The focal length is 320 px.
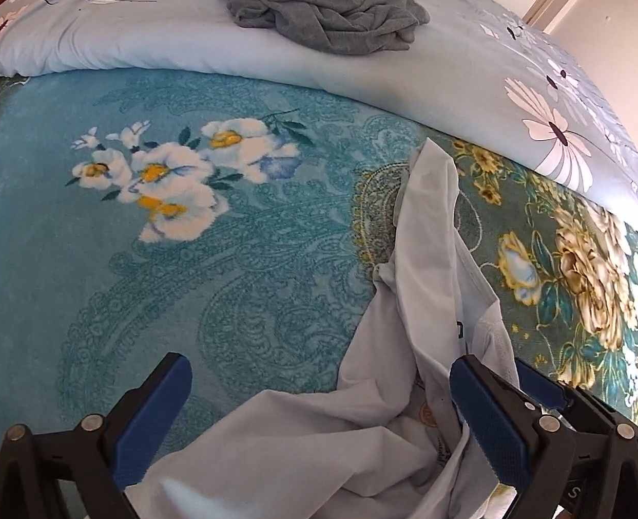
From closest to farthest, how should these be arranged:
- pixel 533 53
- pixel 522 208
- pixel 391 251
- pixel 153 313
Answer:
pixel 153 313 → pixel 391 251 → pixel 522 208 → pixel 533 53

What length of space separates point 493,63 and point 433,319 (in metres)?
0.478

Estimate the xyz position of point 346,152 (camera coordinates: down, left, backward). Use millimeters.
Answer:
(-106, -27, -300)

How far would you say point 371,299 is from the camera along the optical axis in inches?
9.76

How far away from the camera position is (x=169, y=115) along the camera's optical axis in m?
0.272

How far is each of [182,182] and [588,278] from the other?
1.739 ft

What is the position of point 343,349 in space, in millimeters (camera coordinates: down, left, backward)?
(67, -18, -229)

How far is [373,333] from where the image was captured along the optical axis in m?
0.231

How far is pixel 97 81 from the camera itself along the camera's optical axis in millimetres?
268

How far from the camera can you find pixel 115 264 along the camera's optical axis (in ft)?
0.696

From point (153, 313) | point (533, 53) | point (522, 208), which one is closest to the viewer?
point (153, 313)

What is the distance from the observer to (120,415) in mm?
69

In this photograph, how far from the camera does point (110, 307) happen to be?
0.654 ft

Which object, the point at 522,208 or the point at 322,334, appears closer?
the point at 322,334

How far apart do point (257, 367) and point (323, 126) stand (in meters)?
0.238

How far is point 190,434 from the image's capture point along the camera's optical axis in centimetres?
18.1

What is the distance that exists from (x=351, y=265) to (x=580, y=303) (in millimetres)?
332

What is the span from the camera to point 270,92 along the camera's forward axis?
31.1cm

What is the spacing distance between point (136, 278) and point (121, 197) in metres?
0.079

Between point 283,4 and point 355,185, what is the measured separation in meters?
0.226

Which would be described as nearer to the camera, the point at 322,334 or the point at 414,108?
the point at 322,334

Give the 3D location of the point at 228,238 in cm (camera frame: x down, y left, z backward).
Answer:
(-1.6, 7.1, -24.2)

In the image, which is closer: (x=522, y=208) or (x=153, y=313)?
(x=153, y=313)
